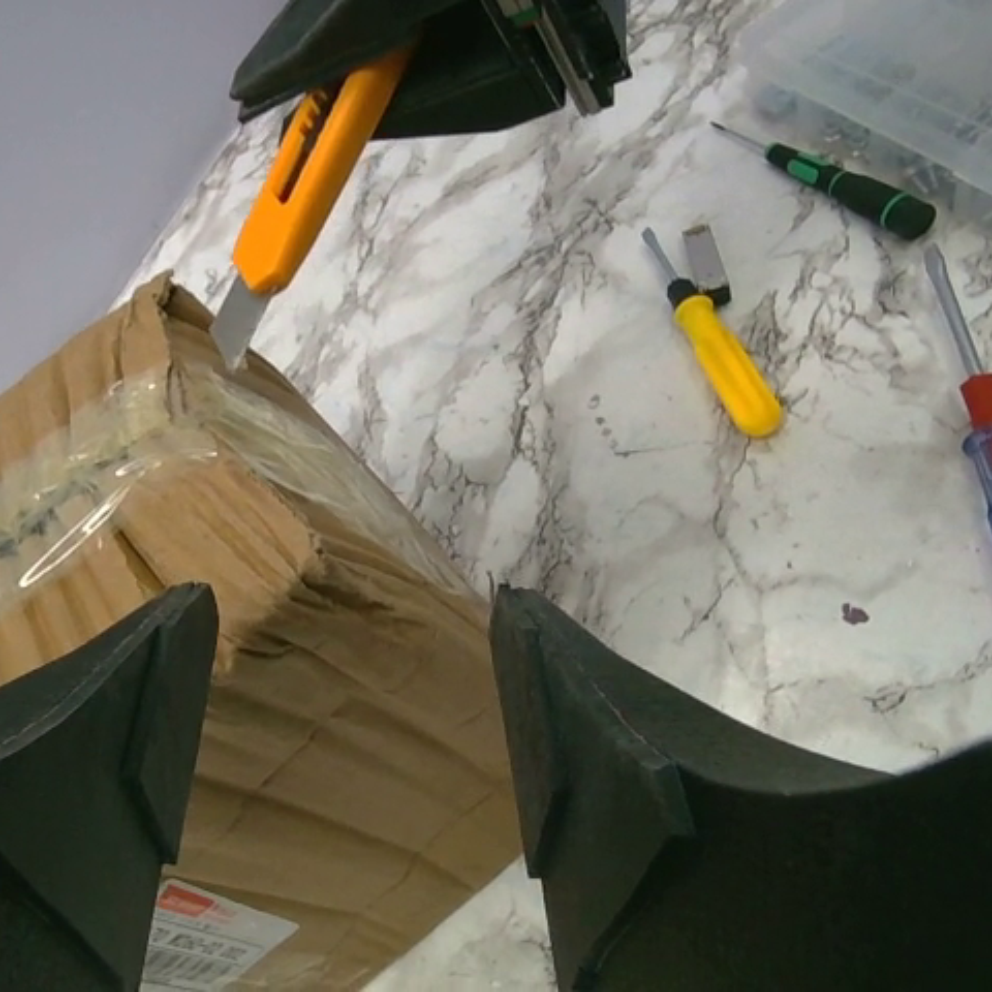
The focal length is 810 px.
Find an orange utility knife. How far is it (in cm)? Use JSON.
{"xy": [329, 133], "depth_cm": 22.5}
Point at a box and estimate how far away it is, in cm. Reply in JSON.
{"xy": [137, 470], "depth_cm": 19.5}
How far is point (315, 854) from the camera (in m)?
0.235
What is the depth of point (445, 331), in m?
0.479
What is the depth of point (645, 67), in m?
0.522
